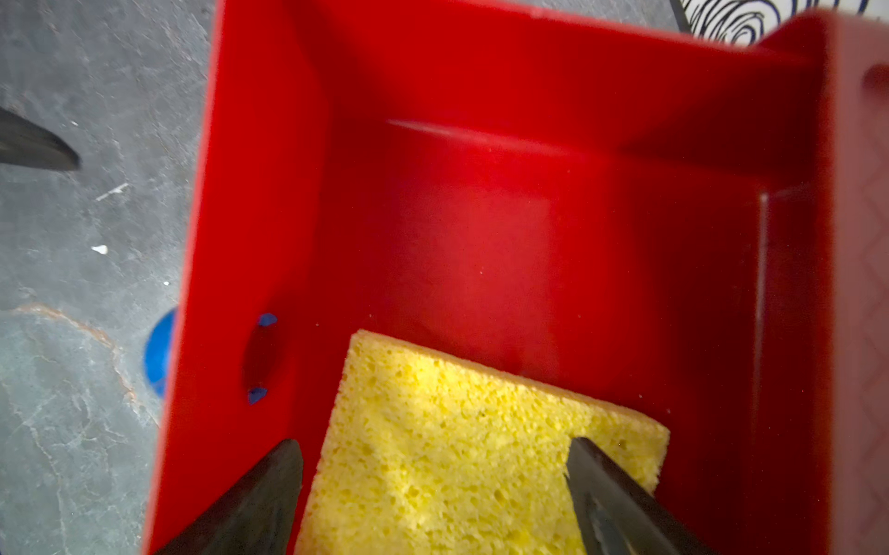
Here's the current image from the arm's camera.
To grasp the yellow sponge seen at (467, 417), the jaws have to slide right.
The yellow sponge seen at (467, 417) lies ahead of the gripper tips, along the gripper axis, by 2.6 centimeters.
